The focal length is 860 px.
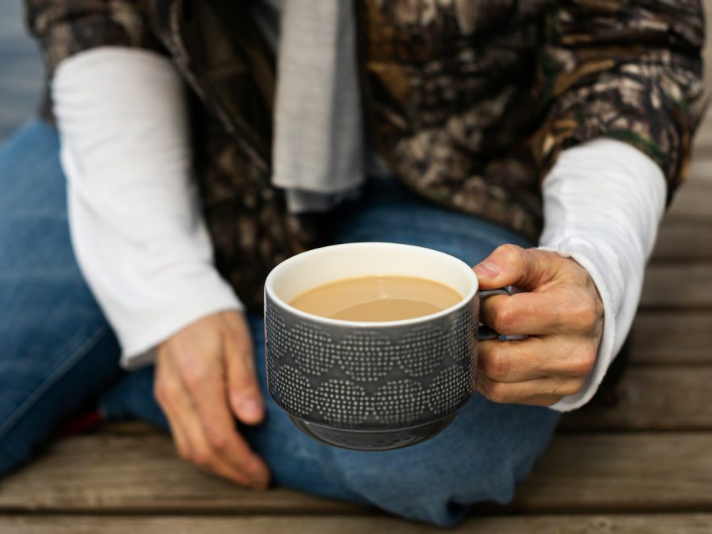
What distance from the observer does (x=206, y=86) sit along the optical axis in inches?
40.8

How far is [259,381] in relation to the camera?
1030 mm

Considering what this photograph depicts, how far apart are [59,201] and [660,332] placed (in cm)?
95

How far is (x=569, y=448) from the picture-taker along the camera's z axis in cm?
110

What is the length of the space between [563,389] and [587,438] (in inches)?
17.5

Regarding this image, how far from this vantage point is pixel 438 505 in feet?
3.06

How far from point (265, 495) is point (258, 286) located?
283 millimetres

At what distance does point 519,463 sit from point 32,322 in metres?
0.65

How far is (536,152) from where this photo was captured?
1.04 meters

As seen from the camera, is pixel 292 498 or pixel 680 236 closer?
pixel 292 498

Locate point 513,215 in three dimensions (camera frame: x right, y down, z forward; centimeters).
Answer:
(19, -6, 106)

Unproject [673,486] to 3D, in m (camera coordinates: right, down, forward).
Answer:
(0.38, 0.26, 1.03)

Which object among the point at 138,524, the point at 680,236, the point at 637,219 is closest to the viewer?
the point at 637,219

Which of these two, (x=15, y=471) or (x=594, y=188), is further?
(x=15, y=471)

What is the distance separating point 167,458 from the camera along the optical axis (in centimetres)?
111

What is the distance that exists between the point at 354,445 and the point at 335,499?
1.35ft

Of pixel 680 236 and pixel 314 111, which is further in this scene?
pixel 680 236

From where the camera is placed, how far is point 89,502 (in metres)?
1.04

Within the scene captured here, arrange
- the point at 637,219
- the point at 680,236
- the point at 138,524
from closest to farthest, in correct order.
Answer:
the point at 637,219, the point at 138,524, the point at 680,236

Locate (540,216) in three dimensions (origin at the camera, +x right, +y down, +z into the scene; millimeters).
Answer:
(229, -62, 1070)

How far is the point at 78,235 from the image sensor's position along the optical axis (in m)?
1.13

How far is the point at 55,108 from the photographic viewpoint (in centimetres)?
119

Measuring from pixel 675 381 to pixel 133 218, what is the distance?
2.61 feet
